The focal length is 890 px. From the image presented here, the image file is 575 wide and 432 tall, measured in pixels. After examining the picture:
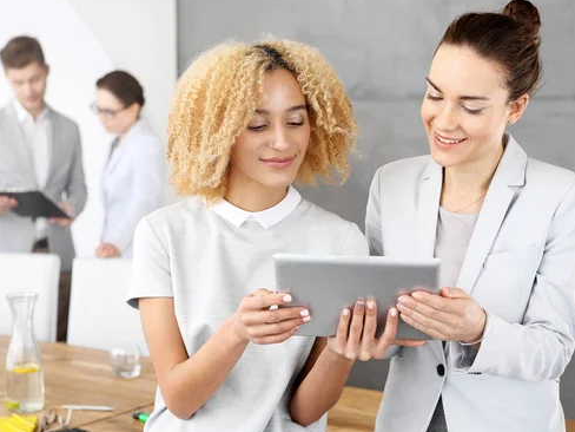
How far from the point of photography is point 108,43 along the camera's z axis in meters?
4.76

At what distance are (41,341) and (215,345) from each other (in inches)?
70.5

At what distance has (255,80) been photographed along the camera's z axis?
5.39ft

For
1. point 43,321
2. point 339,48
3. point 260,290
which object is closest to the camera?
point 260,290

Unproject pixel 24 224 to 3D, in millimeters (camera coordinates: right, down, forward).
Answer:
(-1449, 49, 4878)

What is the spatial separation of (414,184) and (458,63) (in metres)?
0.28

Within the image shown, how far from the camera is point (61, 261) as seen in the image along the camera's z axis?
15.9 ft

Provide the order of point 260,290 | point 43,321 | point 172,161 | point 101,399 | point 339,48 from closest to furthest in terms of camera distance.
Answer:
point 260,290, point 172,161, point 101,399, point 43,321, point 339,48

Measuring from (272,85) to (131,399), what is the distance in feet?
3.54

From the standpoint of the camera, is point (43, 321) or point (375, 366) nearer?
point (43, 321)

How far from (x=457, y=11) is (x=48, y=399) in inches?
94.5

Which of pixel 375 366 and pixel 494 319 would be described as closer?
pixel 494 319

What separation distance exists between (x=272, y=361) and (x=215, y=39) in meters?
3.16

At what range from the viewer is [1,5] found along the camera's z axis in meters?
4.93

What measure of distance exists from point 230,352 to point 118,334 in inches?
70.0

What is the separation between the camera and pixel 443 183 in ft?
6.02

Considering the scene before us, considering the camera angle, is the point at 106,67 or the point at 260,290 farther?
the point at 106,67

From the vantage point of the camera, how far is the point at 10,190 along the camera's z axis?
4857 millimetres

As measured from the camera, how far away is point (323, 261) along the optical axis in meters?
1.44

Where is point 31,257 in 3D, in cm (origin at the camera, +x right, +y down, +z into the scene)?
(-100, 16, 344)

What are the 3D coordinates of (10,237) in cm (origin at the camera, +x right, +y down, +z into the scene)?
(-153, 12, 490)

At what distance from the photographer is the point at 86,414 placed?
2.22 meters

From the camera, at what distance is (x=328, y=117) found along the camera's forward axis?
173 centimetres
